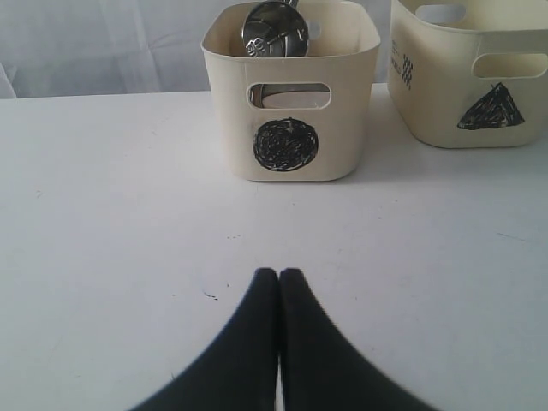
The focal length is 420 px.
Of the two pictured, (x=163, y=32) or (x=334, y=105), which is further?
(x=163, y=32)

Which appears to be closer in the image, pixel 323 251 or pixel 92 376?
pixel 92 376

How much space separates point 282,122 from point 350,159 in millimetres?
94

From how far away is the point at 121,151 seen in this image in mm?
549

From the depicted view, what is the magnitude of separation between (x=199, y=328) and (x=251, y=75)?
0.730ft

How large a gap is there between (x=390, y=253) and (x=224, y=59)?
0.749 ft

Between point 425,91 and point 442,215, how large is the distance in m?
0.158

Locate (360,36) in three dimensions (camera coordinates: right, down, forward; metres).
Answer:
(0.107, -0.184, 0.520)

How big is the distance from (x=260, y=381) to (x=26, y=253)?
0.397 m

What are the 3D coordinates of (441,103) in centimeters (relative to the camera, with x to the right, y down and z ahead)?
(18.9, -9.4, 47.7)

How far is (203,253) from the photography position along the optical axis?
382mm

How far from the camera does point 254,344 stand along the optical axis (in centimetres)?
7.8

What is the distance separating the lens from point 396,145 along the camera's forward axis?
527 mm

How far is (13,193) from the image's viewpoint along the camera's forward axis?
1.567 feet

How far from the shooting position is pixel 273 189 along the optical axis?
46.1cm

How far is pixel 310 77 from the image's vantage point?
15.03 inches

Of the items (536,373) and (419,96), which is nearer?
(536,373)

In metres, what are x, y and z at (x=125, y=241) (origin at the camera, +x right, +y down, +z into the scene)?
(-0.139, 0.052, 0.400)

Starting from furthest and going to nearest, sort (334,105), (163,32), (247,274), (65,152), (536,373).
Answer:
1. (163,32)
2. (65,152)
3. (334,105)
4. (247,274)
5. (536,373)

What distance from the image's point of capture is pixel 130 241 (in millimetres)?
400

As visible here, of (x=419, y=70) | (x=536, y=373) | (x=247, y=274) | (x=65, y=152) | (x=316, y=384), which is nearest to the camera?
(x=316, y=384)

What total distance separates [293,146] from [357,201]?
0.287ft

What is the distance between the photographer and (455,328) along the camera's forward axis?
0.306m
